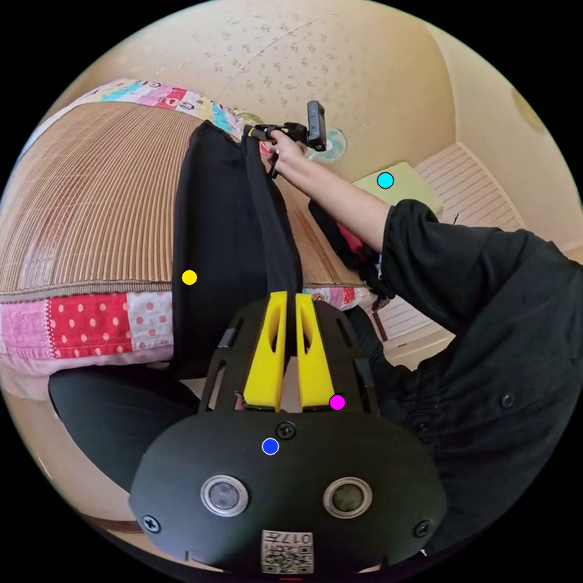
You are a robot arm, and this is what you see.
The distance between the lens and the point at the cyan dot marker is 192.1 cm.
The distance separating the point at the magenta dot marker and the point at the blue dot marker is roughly 3.2 cm.
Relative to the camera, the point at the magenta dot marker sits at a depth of 6.1 cm.
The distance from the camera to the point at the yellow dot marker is 20.2 cm.
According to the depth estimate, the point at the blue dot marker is 4.2 cm from the camera.
